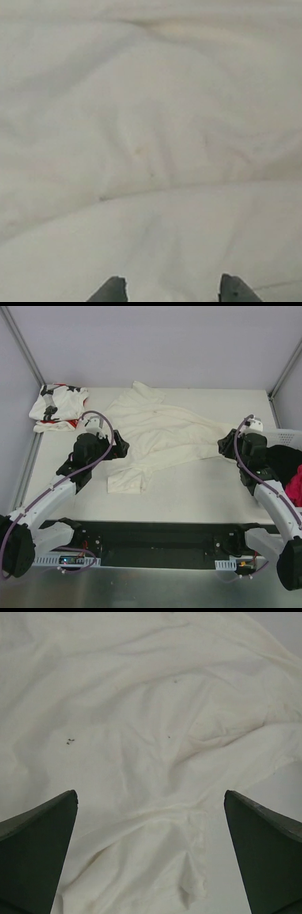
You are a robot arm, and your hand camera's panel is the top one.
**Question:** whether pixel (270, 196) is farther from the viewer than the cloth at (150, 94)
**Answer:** no

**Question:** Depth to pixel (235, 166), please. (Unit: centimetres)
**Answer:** 32.5

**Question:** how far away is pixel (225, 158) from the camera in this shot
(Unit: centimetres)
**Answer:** 33.0

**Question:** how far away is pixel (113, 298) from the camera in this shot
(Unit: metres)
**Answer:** 0.122

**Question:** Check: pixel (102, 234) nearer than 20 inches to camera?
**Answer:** yes

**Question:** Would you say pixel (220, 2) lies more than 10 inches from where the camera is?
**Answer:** yes

